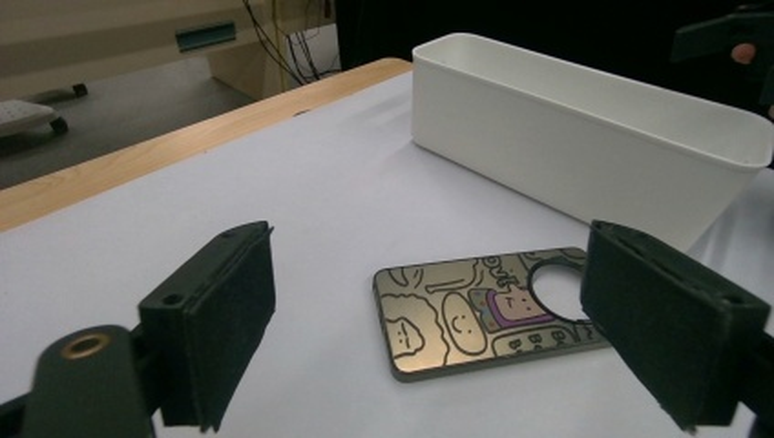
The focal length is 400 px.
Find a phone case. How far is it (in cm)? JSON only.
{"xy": [466, 318], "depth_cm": 24.0}
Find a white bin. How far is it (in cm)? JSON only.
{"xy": [638, 156], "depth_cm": 26.9}
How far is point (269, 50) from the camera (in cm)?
146.4
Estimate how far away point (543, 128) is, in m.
0.30
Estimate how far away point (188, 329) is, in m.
0.07
